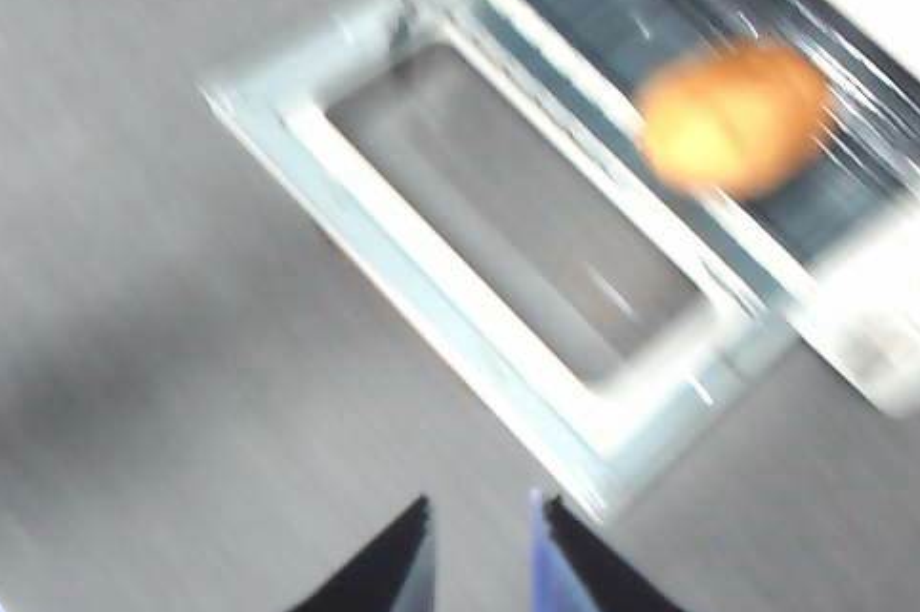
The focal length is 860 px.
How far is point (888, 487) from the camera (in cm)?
45.4
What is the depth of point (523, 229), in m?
0.467
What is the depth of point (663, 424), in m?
0.446
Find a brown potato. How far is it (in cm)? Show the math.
Pixel: (733, 115)
Endpoints: (642, 151), (830, 95)
Size in pixels = sqrt((830 - 642)^2 + (151 - 95)^2) = 196 px
Actual size: about 8.9 cm
Depth = focal length * actual size / size in pixels = 860 * 8.9 / 196 = 39.1 cm
